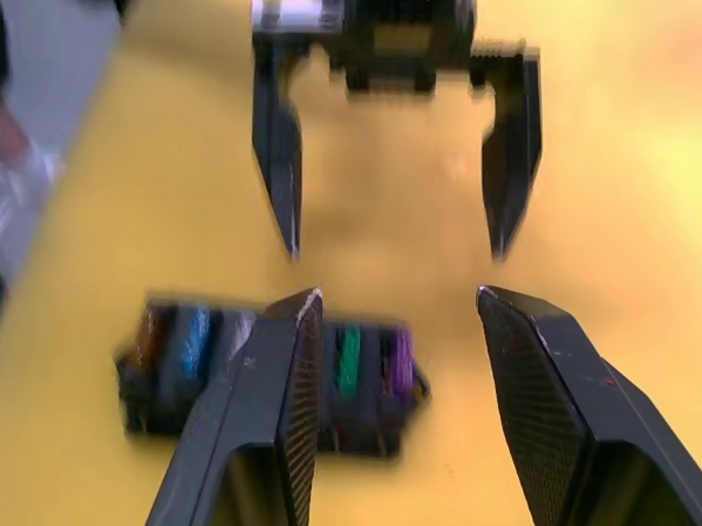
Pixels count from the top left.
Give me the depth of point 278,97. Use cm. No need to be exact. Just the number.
16
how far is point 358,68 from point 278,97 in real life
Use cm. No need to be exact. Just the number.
4
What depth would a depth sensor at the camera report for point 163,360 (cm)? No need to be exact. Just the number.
15
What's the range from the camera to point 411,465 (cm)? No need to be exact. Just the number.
15
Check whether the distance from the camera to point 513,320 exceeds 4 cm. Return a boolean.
true
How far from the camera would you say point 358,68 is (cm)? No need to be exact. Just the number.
18
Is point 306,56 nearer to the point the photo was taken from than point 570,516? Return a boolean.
false
